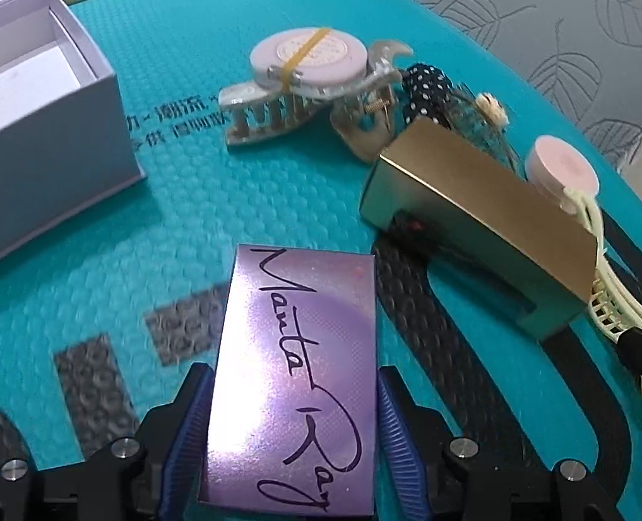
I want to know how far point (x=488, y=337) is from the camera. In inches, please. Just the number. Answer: 5.9
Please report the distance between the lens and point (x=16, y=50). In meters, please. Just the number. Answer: 0.212
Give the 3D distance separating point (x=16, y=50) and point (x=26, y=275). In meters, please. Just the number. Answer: 0.238
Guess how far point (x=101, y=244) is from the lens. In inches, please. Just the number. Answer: 5.7
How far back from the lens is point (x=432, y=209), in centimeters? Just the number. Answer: 14.2
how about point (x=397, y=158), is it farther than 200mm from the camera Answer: Nope
